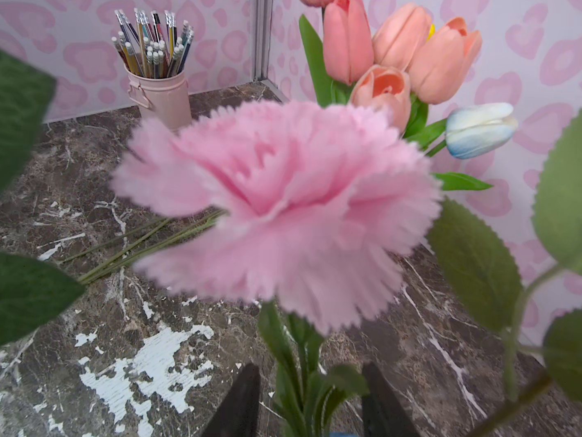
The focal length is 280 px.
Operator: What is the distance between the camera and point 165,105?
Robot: 51.3 cm
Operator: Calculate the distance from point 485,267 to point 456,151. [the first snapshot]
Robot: 13.2 cm
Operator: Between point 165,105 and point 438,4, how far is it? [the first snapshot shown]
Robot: 46.8 cm
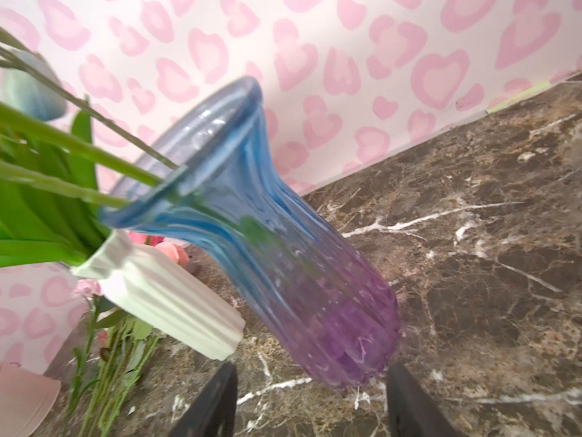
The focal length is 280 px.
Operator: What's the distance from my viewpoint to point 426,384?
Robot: 20.5 cm
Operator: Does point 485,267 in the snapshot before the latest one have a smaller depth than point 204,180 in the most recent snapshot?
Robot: Yes
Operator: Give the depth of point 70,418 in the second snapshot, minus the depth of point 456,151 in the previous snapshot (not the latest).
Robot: 25.3 cm
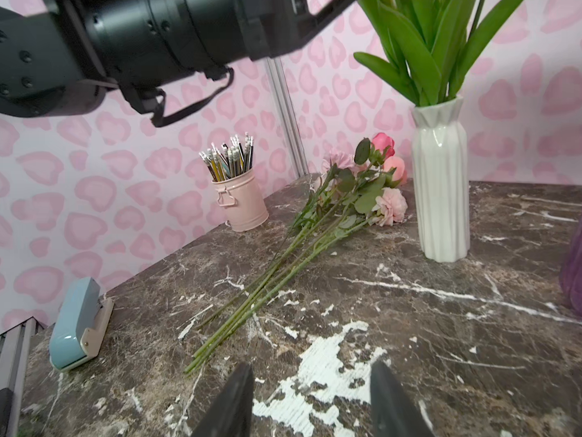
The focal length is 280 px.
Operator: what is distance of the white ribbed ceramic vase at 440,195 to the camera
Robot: 30.4 cm
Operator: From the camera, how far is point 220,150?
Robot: 77.0 cm
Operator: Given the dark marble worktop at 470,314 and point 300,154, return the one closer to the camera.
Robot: The dark marble worktop at 470,314
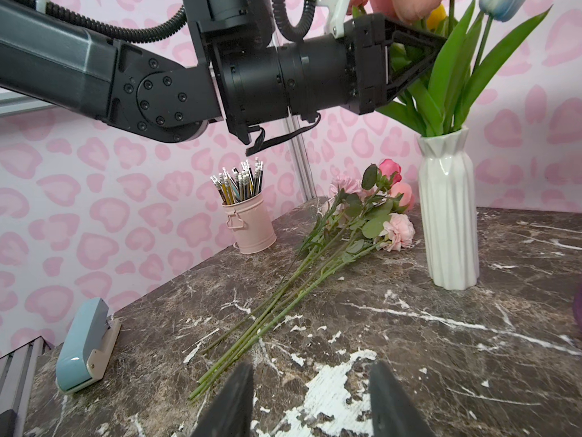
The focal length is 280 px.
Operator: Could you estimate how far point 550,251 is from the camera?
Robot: 34.5 cm
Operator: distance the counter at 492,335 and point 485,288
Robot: 7.4 cm
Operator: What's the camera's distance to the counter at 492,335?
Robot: 26.6 cm
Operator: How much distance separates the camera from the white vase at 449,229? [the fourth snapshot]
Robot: 30.7 cm
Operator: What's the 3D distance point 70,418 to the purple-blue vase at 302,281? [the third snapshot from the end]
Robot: 51.0 cm
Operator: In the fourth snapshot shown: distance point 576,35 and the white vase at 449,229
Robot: 33.7 cm
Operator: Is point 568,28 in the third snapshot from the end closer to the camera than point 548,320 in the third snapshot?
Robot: No
